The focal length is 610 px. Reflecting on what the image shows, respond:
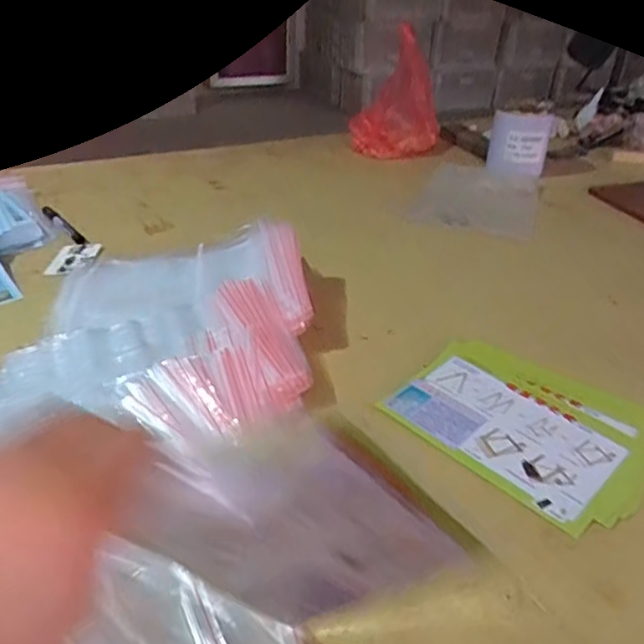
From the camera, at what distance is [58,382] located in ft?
1.89

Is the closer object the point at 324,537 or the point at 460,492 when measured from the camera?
the point at 324,537

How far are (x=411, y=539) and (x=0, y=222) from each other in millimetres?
752

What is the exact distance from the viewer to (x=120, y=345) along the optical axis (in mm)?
615

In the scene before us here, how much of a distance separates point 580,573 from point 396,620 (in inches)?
5.66

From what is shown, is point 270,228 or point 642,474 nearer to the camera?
point 642,474

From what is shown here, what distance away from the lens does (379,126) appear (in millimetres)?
1241

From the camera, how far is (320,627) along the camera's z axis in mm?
399

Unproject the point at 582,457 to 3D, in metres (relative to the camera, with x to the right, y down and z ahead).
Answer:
(0.228, 0.118, 0.532)

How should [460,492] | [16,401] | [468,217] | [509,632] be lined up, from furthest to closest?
[468,217]
[16,401]
[460,492]
[509,632]

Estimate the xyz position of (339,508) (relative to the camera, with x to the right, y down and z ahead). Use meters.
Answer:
(0.008, 0.091, 0.297)

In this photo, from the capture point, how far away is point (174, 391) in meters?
0.55

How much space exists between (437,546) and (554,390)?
343 mm

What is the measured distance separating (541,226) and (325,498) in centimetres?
76.7

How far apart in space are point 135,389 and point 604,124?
1.26m

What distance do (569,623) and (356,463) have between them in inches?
9.67

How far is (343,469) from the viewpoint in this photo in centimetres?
28.2

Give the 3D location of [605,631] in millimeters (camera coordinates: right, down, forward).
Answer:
(191, 209, 409)

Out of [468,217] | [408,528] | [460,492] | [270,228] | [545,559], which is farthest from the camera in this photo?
[468,217]

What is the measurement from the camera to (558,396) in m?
0.60

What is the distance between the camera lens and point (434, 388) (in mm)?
602

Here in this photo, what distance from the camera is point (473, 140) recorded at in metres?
1.34

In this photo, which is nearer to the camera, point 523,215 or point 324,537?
point 324,537
